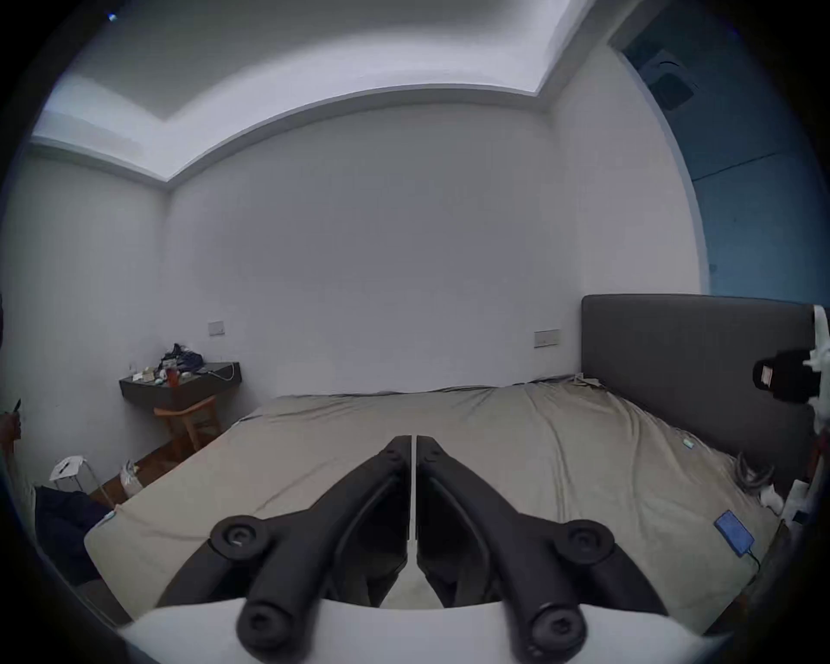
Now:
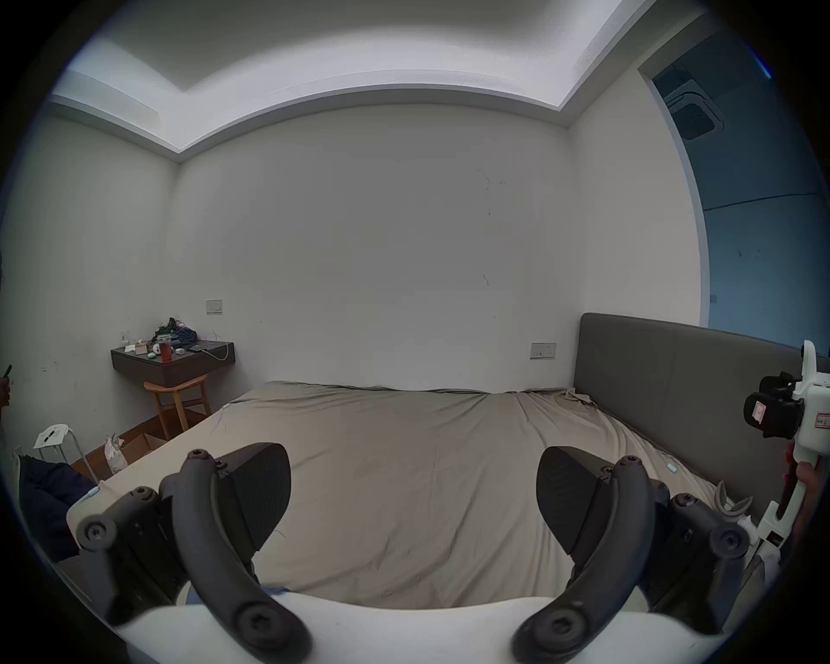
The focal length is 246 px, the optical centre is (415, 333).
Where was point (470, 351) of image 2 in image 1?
[473, 347]
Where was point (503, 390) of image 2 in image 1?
[511, 382]
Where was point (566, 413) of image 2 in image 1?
[576, 398]
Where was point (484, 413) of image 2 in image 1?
[493, 407]
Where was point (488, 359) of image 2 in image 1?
[492, 353]
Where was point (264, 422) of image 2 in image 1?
[274, 437]
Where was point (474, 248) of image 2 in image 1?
[466, 243]
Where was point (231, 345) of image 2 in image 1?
[236, 365]
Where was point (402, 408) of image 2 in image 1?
[409, 410]
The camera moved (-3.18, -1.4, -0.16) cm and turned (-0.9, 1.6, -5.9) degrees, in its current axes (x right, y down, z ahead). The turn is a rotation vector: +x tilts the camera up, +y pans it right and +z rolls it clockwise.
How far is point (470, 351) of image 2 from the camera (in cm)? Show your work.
Same point in image 1: (473, 347)
Lens distortion: small
Corrected for the turn = (473, 347) rotated by (0.9, -1.6, 5.9) degrees = (464, 349)
Disparity in x = 464 - 470 = -6 px, too small to triangulate
Depth by eye ≈ 137.7 cm
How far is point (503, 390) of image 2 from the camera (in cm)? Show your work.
Same point in image 1: (511, 382)
Lens distortion: small
Corrected for the turn = (511, 382) rotated by (0.9, -1.6, 5.9) degrees = (498, 387)
Disparity in x = 498 - 503 = -5 px, too small to triangulate
Depth by eye ≈ 140.9 cm
